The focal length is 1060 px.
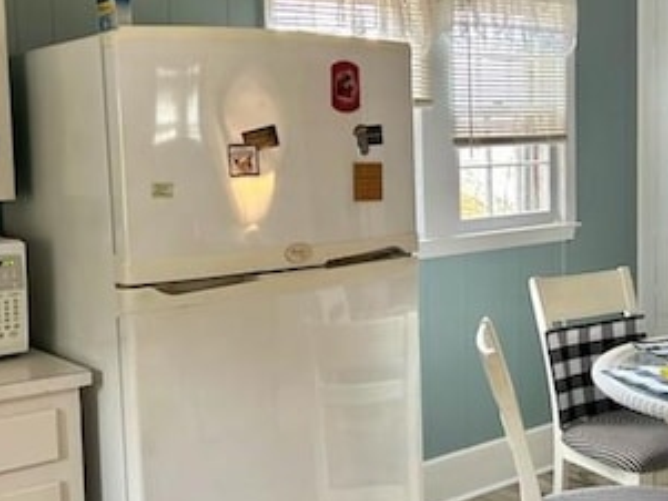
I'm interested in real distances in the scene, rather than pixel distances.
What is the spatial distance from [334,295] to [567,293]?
1.09 meters

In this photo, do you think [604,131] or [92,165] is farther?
[604,131]

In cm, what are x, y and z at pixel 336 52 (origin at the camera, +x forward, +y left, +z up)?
(257, -1, 48)

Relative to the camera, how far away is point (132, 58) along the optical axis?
2.30 m

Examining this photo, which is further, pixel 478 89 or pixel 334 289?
pixel 478 89

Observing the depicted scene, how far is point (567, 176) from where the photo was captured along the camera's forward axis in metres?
4.27

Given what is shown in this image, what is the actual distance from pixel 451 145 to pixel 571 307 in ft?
2.63

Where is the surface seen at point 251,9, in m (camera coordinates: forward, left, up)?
(3.34, 0.25, 0.75)

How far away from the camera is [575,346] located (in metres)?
3.29

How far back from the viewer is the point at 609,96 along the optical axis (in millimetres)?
4406

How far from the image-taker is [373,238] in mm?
2696

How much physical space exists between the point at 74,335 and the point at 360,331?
0.69 meters

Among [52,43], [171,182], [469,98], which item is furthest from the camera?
[469,98]

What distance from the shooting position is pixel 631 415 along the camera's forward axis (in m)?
3.30

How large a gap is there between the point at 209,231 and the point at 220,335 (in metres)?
0.24

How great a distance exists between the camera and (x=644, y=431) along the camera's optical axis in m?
3.15

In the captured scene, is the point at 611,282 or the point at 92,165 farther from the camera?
the point at 611,282

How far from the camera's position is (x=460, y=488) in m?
4.03

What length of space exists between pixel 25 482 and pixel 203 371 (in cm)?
46

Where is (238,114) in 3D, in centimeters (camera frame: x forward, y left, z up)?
(243, 21, 31)

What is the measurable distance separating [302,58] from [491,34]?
1.59m

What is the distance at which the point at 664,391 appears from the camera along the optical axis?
256 cm

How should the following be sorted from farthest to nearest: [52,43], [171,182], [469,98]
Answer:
[469,98] → [52,43] → [171,182]
